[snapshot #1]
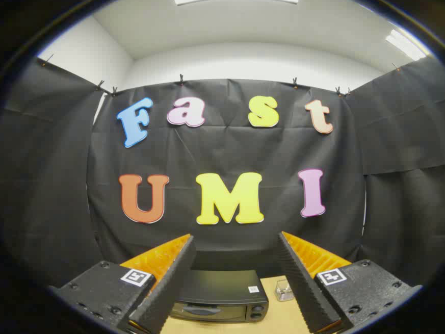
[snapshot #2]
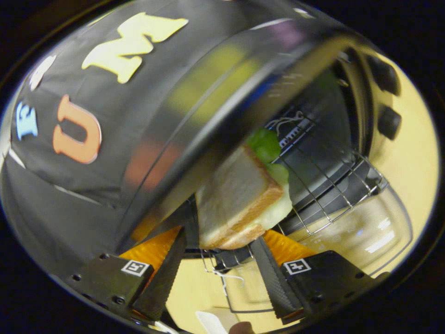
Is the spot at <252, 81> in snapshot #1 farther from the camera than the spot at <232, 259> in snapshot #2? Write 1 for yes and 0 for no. 1
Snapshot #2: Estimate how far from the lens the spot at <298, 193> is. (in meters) 0.17
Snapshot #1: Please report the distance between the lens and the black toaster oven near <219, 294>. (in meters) 0.36
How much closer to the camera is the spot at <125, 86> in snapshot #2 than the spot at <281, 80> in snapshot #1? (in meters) 0.84
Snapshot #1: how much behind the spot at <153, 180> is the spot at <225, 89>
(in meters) 0.22
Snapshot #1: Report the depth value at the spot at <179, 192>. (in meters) 0.86
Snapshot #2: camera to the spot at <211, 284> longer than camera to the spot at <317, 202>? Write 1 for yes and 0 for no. 1
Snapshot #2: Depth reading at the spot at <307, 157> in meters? 0.18
